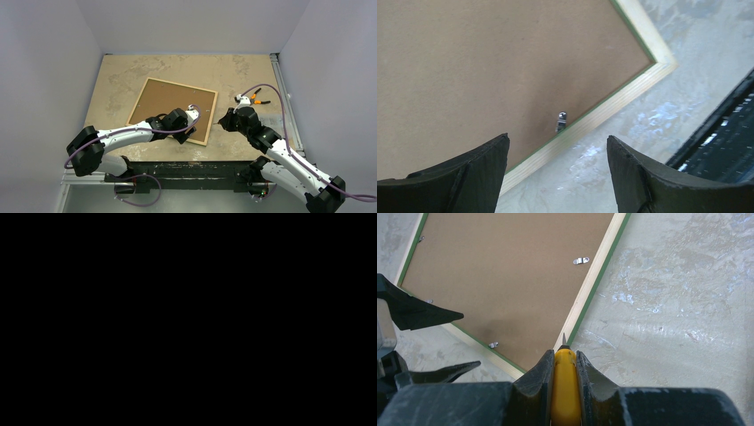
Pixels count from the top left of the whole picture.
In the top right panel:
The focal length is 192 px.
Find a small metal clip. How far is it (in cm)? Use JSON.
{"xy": [561, 121], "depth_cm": 18.8}
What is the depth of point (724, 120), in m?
0.203
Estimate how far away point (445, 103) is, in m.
0.183
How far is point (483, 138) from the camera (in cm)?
19.0
